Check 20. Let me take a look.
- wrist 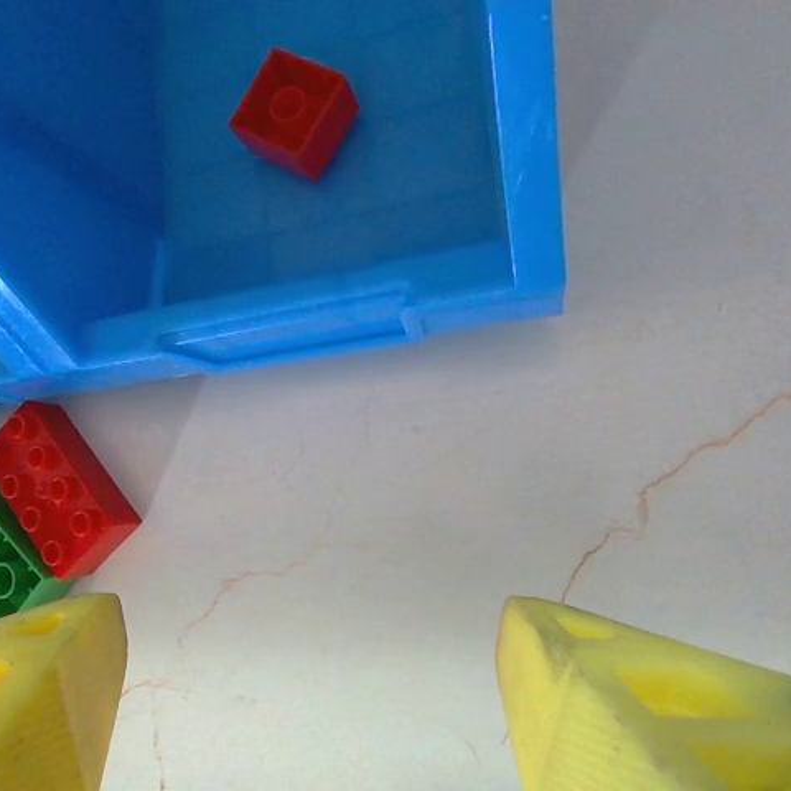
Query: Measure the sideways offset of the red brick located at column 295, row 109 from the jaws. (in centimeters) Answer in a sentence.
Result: That's 0.6 cm to the left.
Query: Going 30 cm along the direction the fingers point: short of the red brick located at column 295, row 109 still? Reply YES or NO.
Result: NO
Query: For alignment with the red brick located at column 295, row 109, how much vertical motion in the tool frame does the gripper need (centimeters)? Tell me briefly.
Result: 6.0 cm up.
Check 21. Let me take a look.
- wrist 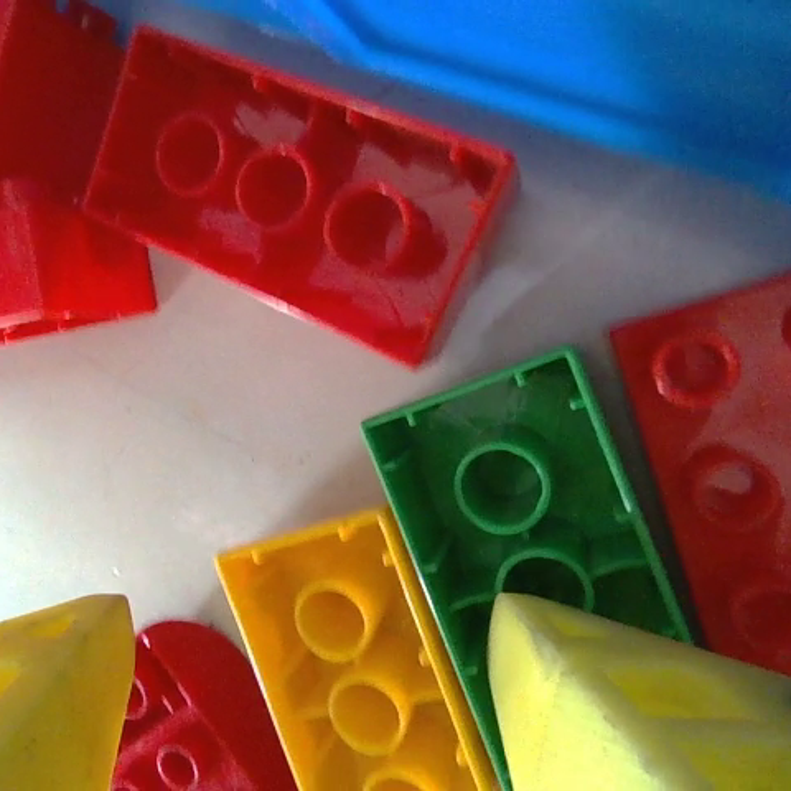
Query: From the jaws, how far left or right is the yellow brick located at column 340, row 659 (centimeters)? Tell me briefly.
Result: From here, 0.4 cm to the right.
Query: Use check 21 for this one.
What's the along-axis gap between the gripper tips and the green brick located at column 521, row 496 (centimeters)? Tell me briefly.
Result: About 0.8 cm.
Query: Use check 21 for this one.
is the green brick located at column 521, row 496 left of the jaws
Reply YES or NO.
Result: NO
